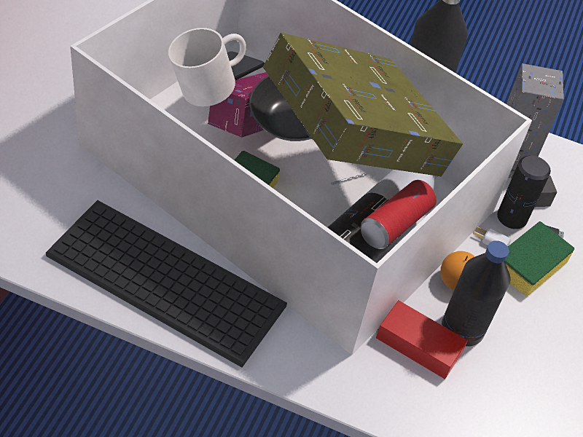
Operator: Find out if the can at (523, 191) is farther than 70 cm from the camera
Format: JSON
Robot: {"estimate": true}
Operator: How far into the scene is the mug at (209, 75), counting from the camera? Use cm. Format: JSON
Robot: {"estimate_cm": 152}
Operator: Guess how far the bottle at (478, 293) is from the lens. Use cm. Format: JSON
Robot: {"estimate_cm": 138}
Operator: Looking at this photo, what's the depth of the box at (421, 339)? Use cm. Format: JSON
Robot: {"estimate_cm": 144}
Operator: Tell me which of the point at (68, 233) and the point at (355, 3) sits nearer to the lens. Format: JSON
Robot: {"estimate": "point at (68, 233)"}
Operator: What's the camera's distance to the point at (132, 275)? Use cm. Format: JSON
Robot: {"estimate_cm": 148}
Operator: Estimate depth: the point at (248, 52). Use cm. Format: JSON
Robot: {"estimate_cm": 185}
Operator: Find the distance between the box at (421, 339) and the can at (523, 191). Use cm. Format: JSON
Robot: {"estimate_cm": 32}
